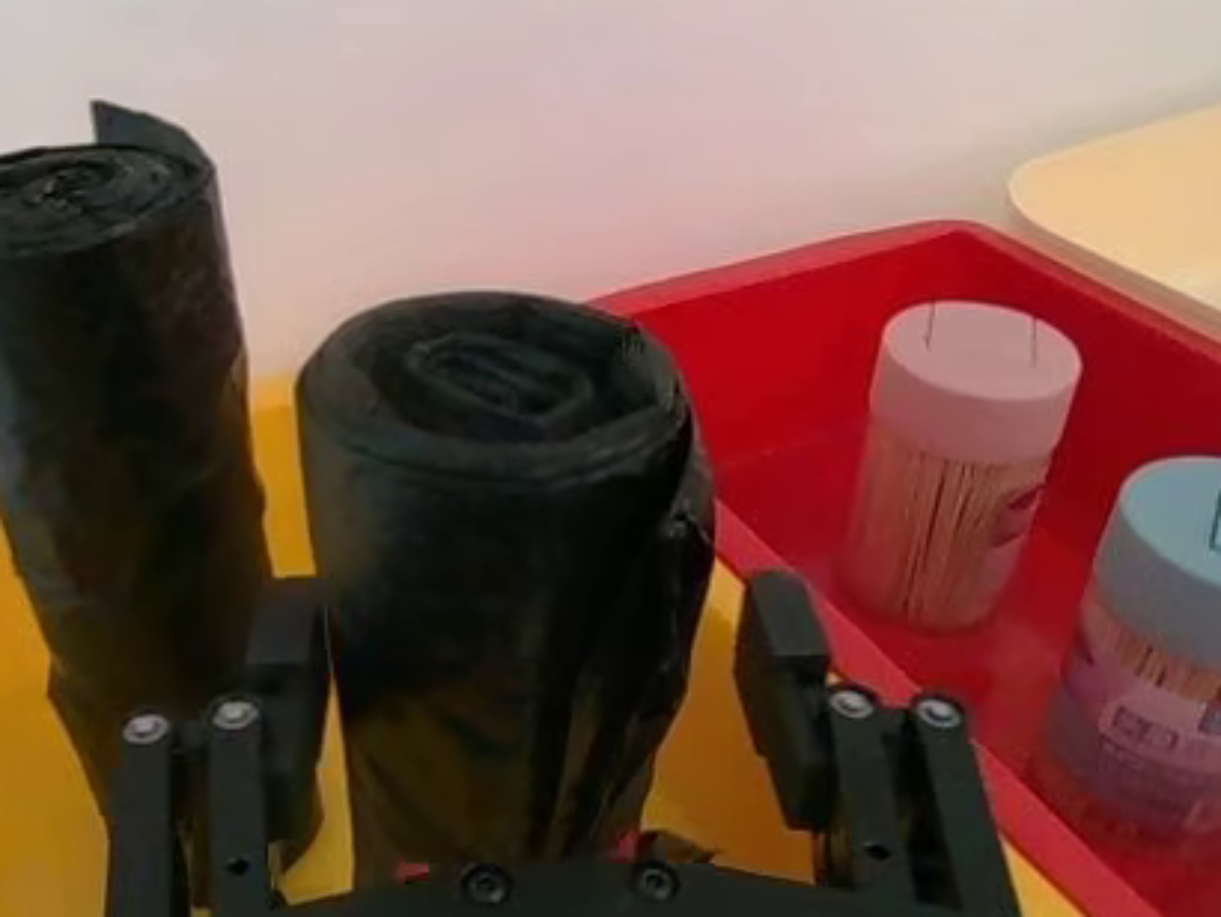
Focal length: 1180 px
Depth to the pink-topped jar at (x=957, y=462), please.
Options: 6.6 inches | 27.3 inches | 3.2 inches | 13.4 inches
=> 13.4 inches
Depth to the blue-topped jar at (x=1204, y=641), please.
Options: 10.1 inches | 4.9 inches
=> 10.1 inches
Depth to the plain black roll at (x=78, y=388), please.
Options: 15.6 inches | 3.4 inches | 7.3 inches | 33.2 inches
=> 7.3 inches
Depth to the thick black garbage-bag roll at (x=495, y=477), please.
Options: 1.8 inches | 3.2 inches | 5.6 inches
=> 5.6 inches
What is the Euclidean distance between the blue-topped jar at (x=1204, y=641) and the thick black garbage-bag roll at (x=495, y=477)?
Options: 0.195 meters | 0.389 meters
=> 0.195 meters
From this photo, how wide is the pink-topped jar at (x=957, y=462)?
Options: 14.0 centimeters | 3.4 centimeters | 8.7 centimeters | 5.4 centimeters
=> 5.4 centimeters
